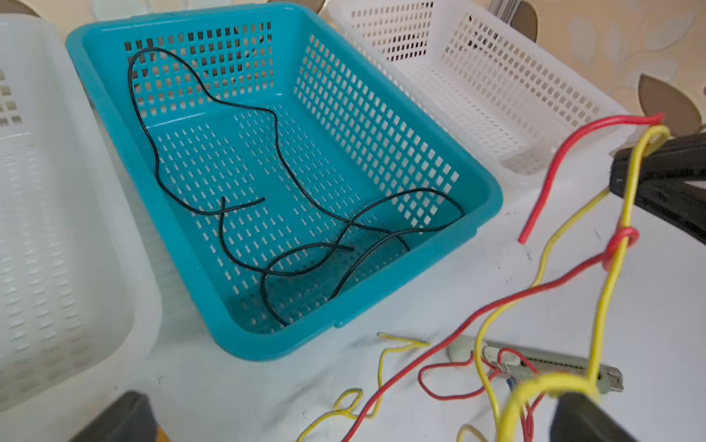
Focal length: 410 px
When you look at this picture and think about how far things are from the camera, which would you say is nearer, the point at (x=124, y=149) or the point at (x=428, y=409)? point at (x=124, y=149)
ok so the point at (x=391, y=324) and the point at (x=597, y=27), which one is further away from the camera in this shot point at (x=597, y=27)
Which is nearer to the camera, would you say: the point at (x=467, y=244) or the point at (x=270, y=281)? point at (x=270, y=281)
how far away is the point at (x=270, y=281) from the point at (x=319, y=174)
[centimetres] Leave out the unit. 13.9
